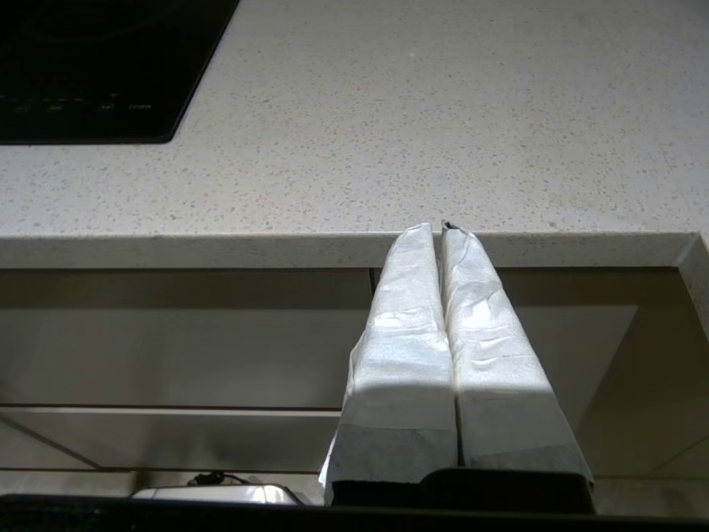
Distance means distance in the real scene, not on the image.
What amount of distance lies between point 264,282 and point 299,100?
165 millimetres

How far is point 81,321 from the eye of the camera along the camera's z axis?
1.423 ft

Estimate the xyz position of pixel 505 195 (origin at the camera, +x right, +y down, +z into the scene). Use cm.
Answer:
(10.7, -5.0, 33.0)

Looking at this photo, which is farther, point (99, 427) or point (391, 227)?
point (99, 427)

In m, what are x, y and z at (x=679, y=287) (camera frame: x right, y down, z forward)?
(0.244, 0.016, 0.338)

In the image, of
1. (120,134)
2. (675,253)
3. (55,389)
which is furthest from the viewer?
(55,389)

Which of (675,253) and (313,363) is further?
(313,363)

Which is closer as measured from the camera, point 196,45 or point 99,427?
point 196,45

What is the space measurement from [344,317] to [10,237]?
246mm

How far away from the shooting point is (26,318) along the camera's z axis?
17.11 inches

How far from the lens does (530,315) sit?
0.381m

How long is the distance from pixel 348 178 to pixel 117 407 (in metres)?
0.439

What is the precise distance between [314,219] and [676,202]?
0.253m

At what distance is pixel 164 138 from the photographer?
0.399 metres

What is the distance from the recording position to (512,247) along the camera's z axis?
1.044 ft

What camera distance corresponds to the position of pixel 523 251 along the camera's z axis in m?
0.320

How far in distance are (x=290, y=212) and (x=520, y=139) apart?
187mm

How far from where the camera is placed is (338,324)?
41.2cm

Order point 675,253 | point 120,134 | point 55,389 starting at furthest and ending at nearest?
point 55,389 > point 120,134 > point 675,253

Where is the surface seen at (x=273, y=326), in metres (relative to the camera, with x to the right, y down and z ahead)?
(-0.069, 0.052, 0.422)

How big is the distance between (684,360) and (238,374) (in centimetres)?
42.5

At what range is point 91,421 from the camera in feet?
2.079

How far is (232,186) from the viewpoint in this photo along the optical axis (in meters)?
0.360
